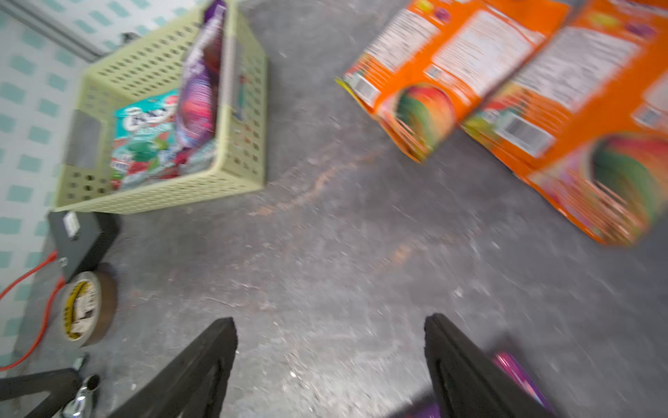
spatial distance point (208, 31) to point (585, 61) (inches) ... 14.1
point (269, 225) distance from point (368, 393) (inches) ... 7.4
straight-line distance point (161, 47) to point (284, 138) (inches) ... 8.6
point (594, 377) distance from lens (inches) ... 6.5
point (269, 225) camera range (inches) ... 11.2
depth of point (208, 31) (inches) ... 10.5
